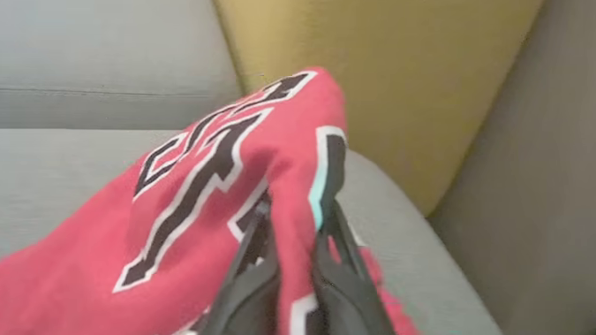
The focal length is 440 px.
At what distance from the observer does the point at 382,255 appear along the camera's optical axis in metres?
0.300

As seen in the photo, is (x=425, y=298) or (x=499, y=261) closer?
(x=425, y=298)

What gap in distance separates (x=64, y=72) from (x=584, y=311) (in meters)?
0.855

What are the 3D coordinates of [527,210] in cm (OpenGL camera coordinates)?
(31.9, -6.0, -60.6)

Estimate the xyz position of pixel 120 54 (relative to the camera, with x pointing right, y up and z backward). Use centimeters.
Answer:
(-21.3, 13.6, -52.3)

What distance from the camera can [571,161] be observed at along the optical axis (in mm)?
538

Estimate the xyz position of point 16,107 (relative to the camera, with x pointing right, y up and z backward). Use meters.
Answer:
(-0.302, 0.064, -0.461)

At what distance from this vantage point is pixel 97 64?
0.502 m

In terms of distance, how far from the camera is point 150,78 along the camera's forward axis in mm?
516

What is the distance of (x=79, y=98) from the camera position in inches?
18.92

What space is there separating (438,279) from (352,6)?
0.980ft

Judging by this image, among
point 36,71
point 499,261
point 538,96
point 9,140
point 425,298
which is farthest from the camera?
point 499,261

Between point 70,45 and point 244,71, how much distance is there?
24.2 centimetres

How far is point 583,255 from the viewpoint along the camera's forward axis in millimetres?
587

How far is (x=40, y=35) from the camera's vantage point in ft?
1.672

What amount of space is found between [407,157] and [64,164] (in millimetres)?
446

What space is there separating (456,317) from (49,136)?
1.103ft

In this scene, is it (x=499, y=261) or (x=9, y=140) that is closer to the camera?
(x=9, y=140)

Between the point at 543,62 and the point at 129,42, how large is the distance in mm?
520

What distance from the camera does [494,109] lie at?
62.4 centimetres

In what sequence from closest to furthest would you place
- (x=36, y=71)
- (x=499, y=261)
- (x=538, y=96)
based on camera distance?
(x=36, y=71), (x=538, y=96), (x=499, y=261)

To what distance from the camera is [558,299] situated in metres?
0.663

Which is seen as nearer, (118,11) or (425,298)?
(425,298)
